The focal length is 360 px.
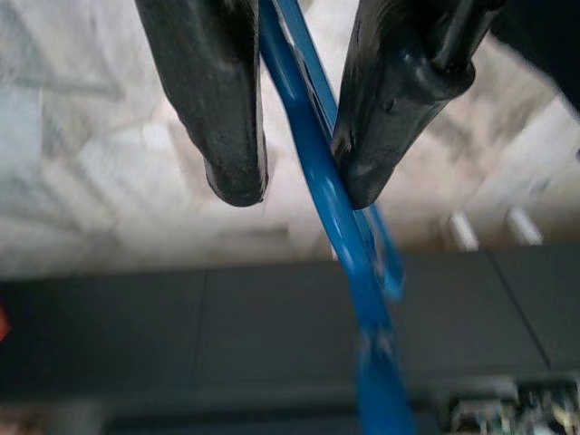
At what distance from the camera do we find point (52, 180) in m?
1.022

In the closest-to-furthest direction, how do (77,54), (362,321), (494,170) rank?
(362,321) < (77,54) < (494,170)

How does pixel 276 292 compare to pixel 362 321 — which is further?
pixel 276 292

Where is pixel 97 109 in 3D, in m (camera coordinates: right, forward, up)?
(-0.468, 0.873, 0.276)

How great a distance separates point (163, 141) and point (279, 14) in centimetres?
92.7

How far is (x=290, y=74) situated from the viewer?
87 millimetres

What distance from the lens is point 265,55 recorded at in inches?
3.49

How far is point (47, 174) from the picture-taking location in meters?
1.005

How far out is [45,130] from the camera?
90.9 centimetres

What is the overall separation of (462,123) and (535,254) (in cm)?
38.2

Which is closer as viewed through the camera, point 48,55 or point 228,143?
point 228,143

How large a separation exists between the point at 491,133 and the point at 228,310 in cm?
81.2

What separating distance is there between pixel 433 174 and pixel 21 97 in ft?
3.515

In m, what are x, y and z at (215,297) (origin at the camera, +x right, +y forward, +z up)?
(-0.188, 0.902, -0.184)

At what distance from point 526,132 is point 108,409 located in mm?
1236

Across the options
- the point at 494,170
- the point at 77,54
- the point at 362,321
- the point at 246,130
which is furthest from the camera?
the point at 494,170

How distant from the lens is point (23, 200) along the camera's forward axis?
3.527 ft

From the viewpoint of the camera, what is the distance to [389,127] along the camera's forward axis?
0.064m

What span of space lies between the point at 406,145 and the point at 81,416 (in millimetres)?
1023

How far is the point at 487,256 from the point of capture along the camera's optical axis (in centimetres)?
93.4

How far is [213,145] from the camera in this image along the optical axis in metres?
0.068

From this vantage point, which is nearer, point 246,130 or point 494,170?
point 246,130

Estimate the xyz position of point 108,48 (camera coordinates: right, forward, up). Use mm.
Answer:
(-394, 778, 377)
